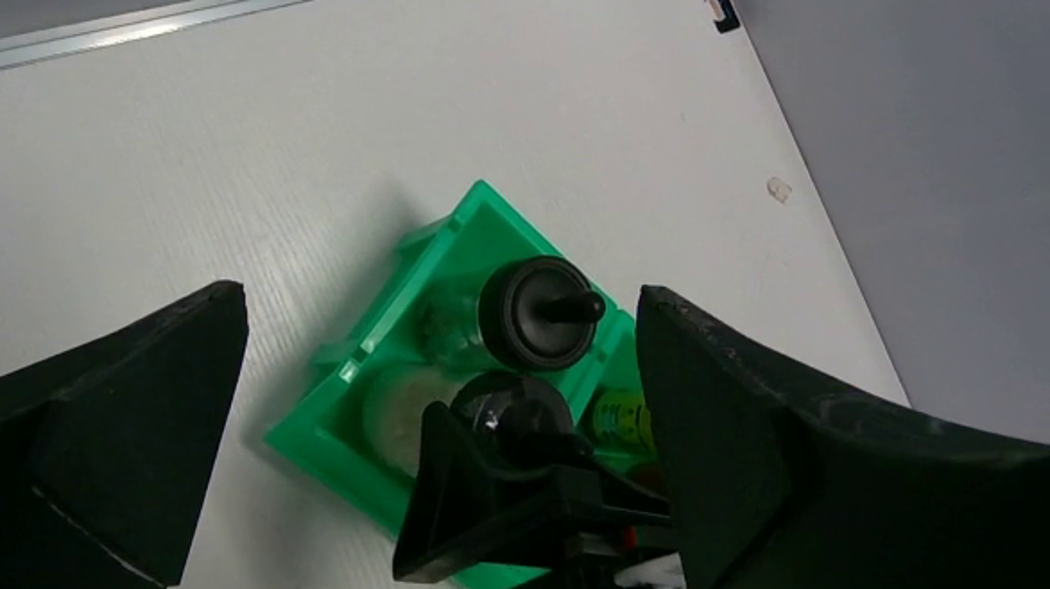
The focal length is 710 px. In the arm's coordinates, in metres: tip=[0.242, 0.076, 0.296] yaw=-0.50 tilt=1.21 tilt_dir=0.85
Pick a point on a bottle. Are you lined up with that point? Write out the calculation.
Bottle: at (525, 317)
Going straight down, the gripper lands at: (194, 365)
Offset right in the picture: about 0.139 m
Offset up in the picture: about 0.023 m
Picture right, in the arm's axes = (cos(yaw), sin(yaw)) = (cos(-0.50), sin(-0.50)) = (0.878, -0.479)
Picture up, in the arm's axes = (-sin(yaw), cos(yaw)) = (0.479, 0.878)
Move = offset right * picture right + offset up * picture up = 0.139 * (0.878, -0.479) + 0.023 * (0.479, 0.878) = (0.133, -0.046) m
New position = tip + move = (0.242, 0.076) + (0.133, -0.046) = (0.375, 0.030) m
Length of the move = sqrt(0.133^2 + (-0.046)^2) = 0.141 m
Lined up (within 0.02 m)? 0.141 >= 0.02, so no
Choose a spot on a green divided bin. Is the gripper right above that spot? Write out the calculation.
Green divided bin: at (482, 237)
Going straight down, the gripper lands at: (194, 365)
Offset right in the picture: about 0.150 m
Offset up in the picture: about 0.078 m
Picture right, in the arm's axes = (cos(yaw), sin(yaw)) = (cos(-0.50), sin(-0.50)) = (0.878, -0.479)
Picture up, in the arm's axes = (-sin(yaw), cos(yaw)) = (0.479, 0.878)
Move = offset right * picture right + offset up * picture up = 0.150 * (0.878, -0.479) + 0.078 * (0.479, 0.878) = (0.169, -0.003) m
New position = tip + move = (0.242, 0.076) + (0.169, -0.003) = (0.411, 0.073) m
Length of the move = sqrt(0.169^2 + (-0.003)^2) = 0.169 m
Lined up (within 0.02 m)? 0.169 >= 0.02, so no
